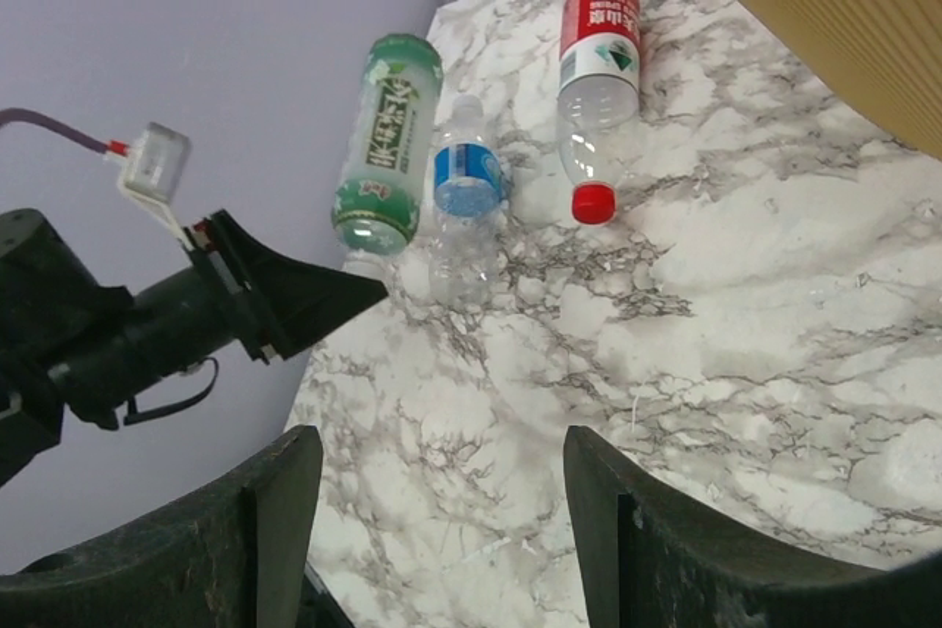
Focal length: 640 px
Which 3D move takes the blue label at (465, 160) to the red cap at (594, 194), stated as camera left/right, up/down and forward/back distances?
right 9.5 centimeters, down 6.2 centimeters, back 12.0 centimeters
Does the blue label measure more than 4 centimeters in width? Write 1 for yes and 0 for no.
1
